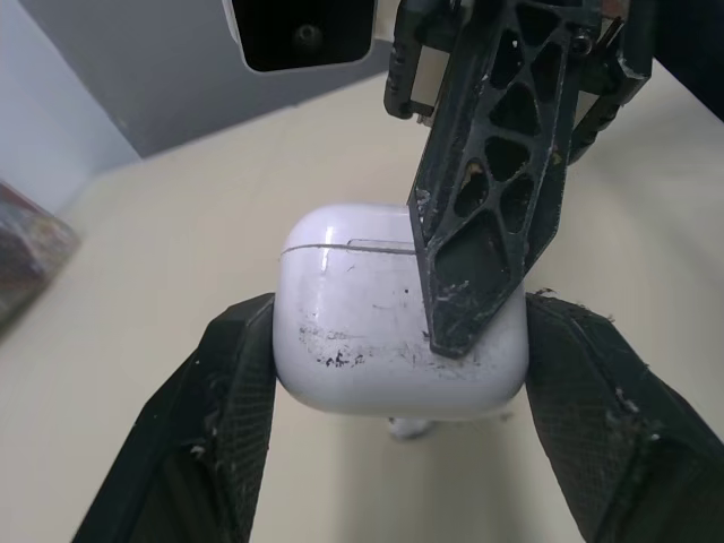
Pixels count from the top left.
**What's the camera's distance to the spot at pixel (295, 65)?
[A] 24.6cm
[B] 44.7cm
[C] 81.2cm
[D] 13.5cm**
D

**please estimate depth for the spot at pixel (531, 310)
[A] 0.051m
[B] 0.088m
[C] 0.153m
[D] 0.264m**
B

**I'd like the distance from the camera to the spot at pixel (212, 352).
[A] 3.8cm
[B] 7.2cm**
B

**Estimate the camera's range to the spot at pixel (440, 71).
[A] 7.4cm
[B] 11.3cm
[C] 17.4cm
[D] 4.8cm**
B

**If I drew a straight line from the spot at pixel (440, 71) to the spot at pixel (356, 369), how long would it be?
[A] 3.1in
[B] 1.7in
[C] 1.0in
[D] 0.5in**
A

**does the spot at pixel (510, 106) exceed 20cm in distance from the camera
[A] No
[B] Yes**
A

